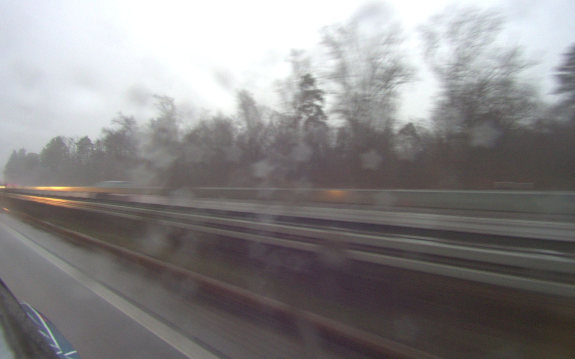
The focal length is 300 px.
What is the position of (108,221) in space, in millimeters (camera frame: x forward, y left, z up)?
(9769, 5697, -1379)

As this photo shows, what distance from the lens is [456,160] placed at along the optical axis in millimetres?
28210

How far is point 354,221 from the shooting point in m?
4.27

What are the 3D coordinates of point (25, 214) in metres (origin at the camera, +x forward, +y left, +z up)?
(13.94, 12.02, -1.65)

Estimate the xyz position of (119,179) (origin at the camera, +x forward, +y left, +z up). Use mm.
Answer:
(76069, 41593, -248)

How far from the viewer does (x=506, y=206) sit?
2.79 m

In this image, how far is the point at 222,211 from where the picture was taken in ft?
21.3

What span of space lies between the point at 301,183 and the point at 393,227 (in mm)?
1389

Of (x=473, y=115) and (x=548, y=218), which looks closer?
(x=548, y=218)

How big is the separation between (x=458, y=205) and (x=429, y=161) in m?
28.4

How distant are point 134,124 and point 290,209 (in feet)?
237

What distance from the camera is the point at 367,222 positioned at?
405 cm

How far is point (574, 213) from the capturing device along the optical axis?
2457mm

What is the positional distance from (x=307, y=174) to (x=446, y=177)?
28187 mm

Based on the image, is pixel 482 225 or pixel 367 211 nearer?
pixel 482 225

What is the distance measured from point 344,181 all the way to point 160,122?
62660 mm

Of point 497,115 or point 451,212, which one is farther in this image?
point 497,115

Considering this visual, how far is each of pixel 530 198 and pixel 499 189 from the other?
0.91 feet

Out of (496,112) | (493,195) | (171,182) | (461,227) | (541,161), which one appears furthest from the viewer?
(171,182)

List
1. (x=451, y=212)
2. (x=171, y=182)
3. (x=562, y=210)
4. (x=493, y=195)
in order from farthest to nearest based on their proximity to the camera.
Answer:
(x=171, y=182) → (x=451, y=212) → (x=493, y=195) → (x=562, y=210)

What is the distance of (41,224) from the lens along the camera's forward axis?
10.7 meters

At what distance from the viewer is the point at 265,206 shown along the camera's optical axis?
4.83 m

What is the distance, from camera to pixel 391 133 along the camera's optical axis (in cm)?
3008
